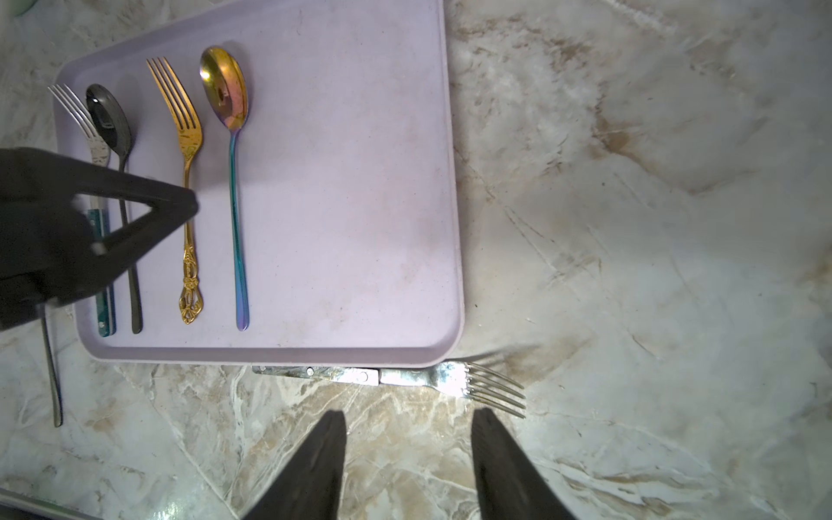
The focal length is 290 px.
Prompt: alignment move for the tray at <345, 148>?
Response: 51 mm to the left; 58 mm up

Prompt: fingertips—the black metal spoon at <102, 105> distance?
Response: 355 mm

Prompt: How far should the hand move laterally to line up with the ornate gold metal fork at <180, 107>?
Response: 196 mm to the left

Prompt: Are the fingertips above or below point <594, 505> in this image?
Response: above

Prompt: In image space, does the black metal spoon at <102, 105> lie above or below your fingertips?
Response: above

